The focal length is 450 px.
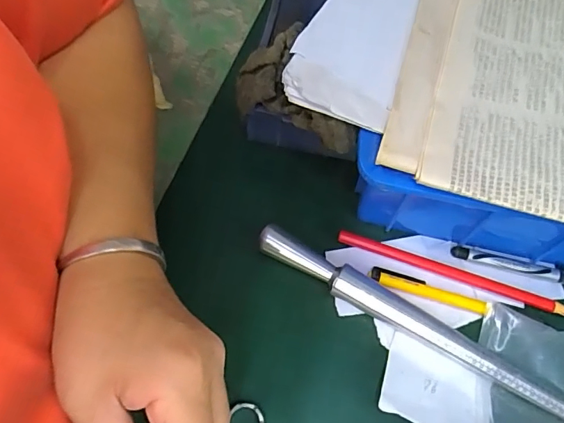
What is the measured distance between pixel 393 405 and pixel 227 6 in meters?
1.55

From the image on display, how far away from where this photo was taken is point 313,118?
282mm

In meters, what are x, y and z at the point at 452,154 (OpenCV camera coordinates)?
(0.097, -0.033, 0.252)

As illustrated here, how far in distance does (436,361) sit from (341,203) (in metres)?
0.13

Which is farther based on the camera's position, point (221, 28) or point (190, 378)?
point (221, 28)

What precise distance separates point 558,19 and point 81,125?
0.31m

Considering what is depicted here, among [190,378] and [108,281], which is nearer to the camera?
[190,378]

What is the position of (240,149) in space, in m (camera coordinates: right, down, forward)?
(-0.032, -0.050, 0.359)

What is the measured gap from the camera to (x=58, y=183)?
20.5 centimetres

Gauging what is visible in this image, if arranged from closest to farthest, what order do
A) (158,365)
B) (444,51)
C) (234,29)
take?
(158,365) → (444,51) → (234,29)

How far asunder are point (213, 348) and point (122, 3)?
212 mm

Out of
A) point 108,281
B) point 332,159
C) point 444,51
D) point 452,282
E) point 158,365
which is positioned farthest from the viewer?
point 332,159

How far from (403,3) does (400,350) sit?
239mm

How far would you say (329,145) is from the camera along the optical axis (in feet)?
0.95

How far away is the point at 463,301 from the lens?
31.0 centimetres

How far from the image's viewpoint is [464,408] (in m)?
0.28

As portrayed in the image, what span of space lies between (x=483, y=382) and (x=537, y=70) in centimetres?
20.4

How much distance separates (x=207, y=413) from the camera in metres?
0.20

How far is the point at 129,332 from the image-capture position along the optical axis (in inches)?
7.67

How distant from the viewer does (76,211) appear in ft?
0.74

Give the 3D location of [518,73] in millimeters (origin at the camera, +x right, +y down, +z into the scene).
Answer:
(149, -87, 275)

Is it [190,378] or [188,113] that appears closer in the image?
[190,378]

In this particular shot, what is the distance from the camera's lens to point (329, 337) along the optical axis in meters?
0.30
